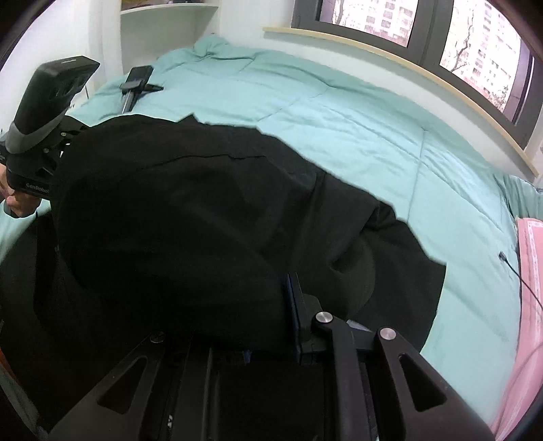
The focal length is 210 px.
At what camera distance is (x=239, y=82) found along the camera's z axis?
1.897 ft

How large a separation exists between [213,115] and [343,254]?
432mm

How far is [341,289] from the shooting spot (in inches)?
5.35

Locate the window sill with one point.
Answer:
(390, 55)

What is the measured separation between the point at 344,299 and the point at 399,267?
84 mm

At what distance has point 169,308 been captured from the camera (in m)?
0.072

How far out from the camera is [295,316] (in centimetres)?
7.3

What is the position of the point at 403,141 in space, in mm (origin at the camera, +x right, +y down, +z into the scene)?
(369, -236, 472)

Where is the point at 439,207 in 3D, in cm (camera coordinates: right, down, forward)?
(35.6, -3.9, 33.8)

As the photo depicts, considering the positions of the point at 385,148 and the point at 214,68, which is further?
the point at 214,68

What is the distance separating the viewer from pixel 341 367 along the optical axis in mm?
48

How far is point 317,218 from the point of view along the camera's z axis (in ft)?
0.519

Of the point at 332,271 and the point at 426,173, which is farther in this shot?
the point at 426,173

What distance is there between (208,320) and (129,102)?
746 mm

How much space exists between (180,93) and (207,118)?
0.245 m

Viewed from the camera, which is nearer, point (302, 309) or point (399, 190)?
point (302, 309)

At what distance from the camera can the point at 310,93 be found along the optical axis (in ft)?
1.878

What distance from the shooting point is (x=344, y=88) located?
0.619 meters
